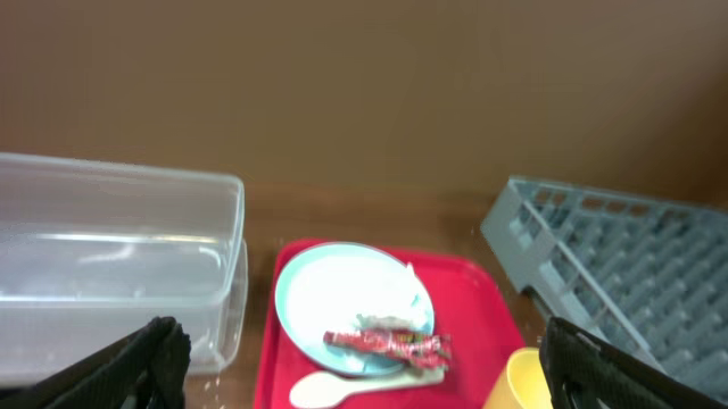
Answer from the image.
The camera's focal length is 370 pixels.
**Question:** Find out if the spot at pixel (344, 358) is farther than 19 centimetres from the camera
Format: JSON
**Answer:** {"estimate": true}

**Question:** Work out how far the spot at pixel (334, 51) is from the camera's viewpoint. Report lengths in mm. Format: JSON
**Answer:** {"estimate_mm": 516}

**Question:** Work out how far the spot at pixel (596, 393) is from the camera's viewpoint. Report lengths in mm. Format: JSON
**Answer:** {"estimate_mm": 74}

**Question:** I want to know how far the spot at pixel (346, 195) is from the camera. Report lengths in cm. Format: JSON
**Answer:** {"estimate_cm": 63.1}

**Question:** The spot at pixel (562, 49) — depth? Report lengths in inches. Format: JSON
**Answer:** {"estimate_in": 22.4}

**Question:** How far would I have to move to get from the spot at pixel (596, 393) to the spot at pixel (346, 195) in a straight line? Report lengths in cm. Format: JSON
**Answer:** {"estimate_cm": 56.5}

